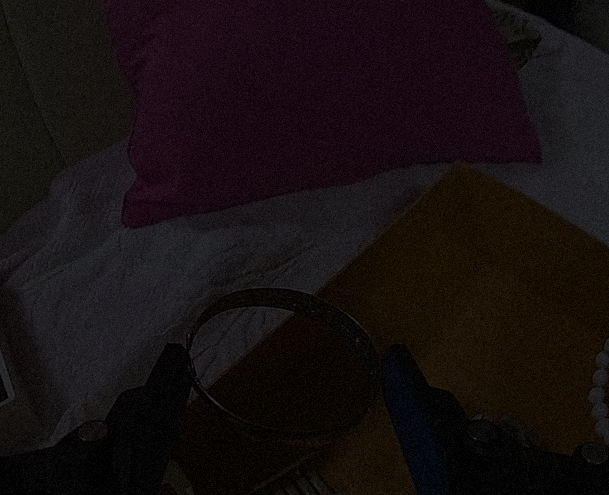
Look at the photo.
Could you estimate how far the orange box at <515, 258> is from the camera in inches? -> 9.3 inches.
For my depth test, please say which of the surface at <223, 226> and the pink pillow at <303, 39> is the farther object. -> The surface at <223, 226>.
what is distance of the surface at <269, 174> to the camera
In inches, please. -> 10.5 inches.
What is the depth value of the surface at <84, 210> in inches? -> 10.5 inches.
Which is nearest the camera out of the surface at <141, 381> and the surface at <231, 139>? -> The surface at <141, 381>.
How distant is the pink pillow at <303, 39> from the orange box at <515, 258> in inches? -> 7.5 inches.
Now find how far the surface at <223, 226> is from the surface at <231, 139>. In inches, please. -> 2.5 inches.
